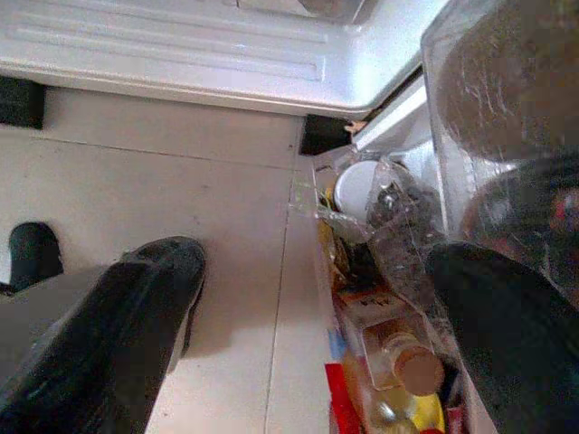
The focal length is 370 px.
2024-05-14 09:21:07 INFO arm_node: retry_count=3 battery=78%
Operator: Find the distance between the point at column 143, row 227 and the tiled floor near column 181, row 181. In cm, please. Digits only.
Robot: 9.7
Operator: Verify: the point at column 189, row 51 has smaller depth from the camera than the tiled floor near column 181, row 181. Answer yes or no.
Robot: yes
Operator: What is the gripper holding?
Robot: Nothing that can be clearly seen
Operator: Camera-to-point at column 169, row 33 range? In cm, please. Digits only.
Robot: 47.9
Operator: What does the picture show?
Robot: A view looking down at a pale tiled floor and an open fridge, with bottles, jars and packets in its door shelf and someone's dark footwear on the left.
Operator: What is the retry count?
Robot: 3
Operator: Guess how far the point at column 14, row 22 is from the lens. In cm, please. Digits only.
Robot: 46.3
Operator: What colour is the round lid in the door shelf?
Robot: The round lid is white.
